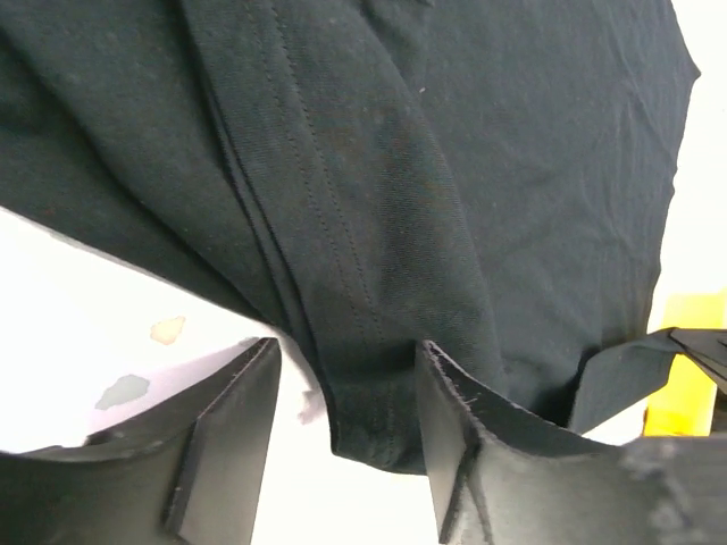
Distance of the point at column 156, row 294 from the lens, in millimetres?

124

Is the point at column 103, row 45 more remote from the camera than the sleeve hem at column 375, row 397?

No.

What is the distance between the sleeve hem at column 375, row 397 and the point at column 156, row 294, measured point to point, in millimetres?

83

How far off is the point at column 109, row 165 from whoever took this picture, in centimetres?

11

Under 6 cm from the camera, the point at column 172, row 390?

No.

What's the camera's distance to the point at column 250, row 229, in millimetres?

125

